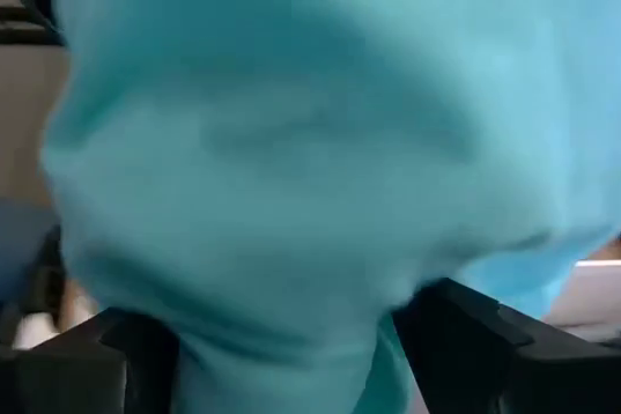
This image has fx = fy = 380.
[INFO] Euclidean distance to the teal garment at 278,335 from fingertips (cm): 3.7
